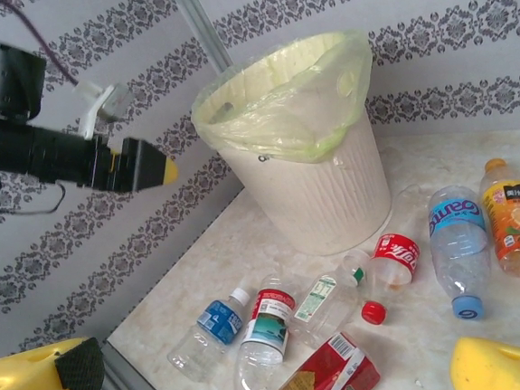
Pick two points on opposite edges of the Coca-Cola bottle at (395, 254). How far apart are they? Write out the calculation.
Physical size ≈ 5.7 cm
Edges: (376, 247), (416, 262)
Size in pixels = √((416 − 376)² + (262 − 247)²) = 43 px
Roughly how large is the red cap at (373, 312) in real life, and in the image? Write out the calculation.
Physical size ≈ 3.0 cm
Edges: (363, 307), (384, 318)
Size in pixels = √((384 − 363)² + (318 − 307)²) = 24 px
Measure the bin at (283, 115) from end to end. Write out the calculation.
Physical size ≈ 37.3 cm
Edges: (276, 48), (304, 251)
Size in pixels = √((304 − 276)² + (251 − 48)²) = 205 px
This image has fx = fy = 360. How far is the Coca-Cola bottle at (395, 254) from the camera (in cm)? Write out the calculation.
Distance = focal length × physical size / size in pixels = 360 × 5.7 / 43 = 47.7 cm
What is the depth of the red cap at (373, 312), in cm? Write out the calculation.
Distance = focal length × physical size / size in pixels = 360 × 3.0 / 24 = 45.0 cm
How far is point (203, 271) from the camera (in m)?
0.784
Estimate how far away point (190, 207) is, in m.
0.949
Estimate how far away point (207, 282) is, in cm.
74.4
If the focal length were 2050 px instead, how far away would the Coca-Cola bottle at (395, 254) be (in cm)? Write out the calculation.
Distance = focal length × physical size / size in pixels = 2050 × 5.7 / 43 = 271.7 cm
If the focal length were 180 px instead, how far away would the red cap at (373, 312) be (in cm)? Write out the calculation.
Distance = focal length × physical size / size in pixels = 180 × 3.0 / 24 = 22.5 cm
